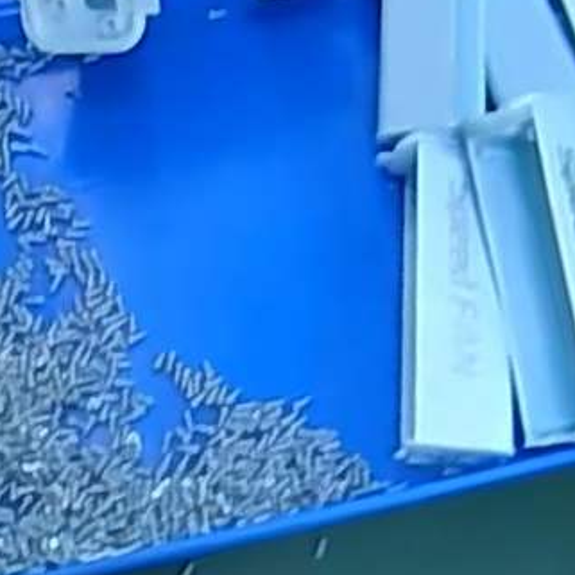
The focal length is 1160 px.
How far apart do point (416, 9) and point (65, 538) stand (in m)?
0.20

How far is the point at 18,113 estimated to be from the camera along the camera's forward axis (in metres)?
0.39

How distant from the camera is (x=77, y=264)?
37.0 cm

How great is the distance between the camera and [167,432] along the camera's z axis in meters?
0.35

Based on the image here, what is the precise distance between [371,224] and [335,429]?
2.76 inches

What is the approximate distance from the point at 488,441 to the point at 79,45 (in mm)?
170

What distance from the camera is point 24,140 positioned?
387 millimetres

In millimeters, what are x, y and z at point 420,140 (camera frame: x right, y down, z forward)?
(42, -47, 367)

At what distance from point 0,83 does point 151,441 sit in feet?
0.45

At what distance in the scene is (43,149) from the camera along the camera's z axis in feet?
1.27

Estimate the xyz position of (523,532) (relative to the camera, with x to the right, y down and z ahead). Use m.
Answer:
(0.075, 0.077, 0.374)

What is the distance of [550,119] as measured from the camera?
0.34m

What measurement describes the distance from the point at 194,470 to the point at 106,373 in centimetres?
4.0

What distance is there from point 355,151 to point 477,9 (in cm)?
6.2

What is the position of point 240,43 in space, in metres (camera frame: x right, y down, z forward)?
(-0.017, -0.087, 0.409)

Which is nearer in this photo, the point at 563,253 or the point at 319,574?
the point at 563,253

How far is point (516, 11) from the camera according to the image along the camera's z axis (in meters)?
0.39

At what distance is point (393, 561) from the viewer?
37.8cm

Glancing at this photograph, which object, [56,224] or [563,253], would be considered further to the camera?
[56,224]

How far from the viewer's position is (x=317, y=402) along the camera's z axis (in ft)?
1.18

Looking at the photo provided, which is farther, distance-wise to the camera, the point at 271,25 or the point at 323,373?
the point at 271,25
